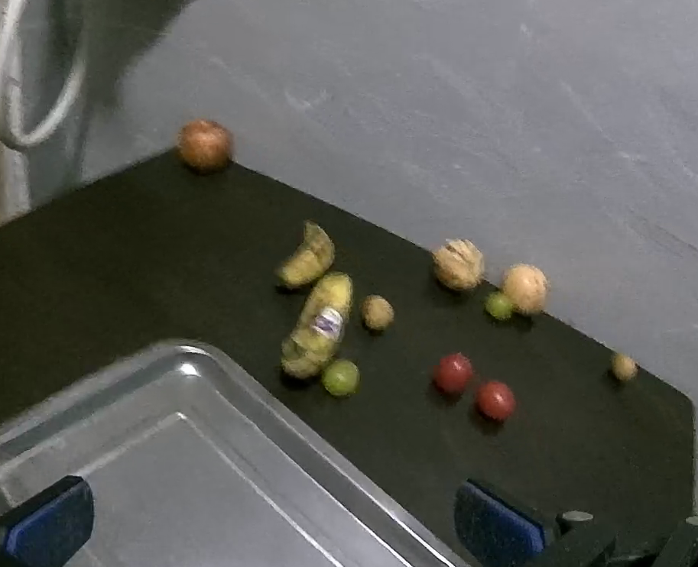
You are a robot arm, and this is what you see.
From the camera's point of view, is the spot at pixel column 336, row 407 or the spot at pixel column 74, row 211 farther away?
The spot at pixel column 74, row 211

Which is nearest the camera out of the spot at pixel column 677, row 152 and the spot at pixel column 232, row 77?
The spot at pixel column 677, row 152

Any idea how far the spot at pixel column 74, row 211 is from the spot at pixel column 80, row 367?
About 22.4 cm

Distance between the spot at pixel column 443, row 234 and the spot at pixel column 232, row 77 please
About 31.3 cm

Would the spot at pixel column 443, row 234 be farther from the viewpoint than the spot at pixel column 80, row 367? Write 1 for yes and 0 for no.
1

Tell me the distance from the camera to the spot at pixel column 108, row 30.
About 69.1 cm

